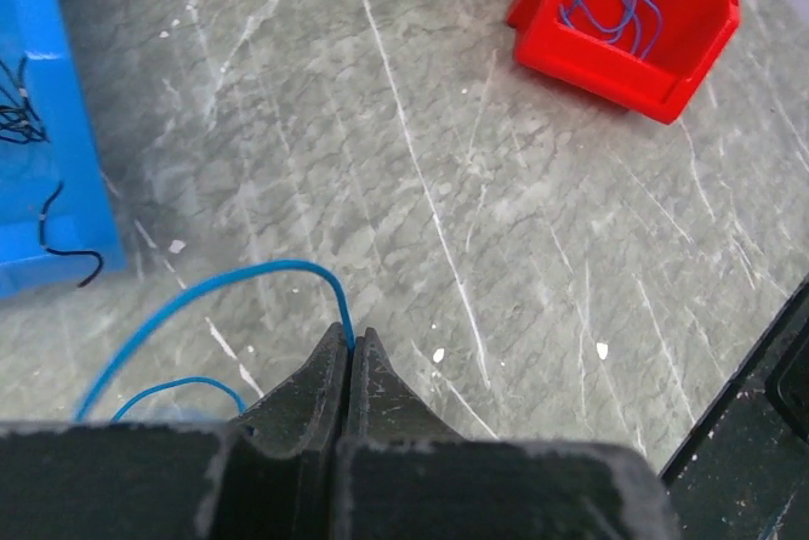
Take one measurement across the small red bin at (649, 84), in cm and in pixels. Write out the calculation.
True size ≈ 12.9 cm
Opposite edges: (514, 52), (721, 52)
Apparent size = 721 - 514 = 207 px
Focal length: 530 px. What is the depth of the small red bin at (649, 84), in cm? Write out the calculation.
Depth = focal length × true size / apparent size = 530 × 12.9 / 207 = 33.0 cm
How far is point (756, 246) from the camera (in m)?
0.379
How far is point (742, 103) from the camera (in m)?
0.424
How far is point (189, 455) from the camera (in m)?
0.033
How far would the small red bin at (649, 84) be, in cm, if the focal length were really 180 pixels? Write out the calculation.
Depth = focal length × true size / apparent size = 180 × 12.9 / 207 = 11.2 cm
